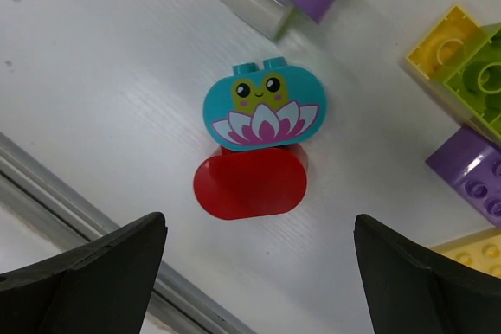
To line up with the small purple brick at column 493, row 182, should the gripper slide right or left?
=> right
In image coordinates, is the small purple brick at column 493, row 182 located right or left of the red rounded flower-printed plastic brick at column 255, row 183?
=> right
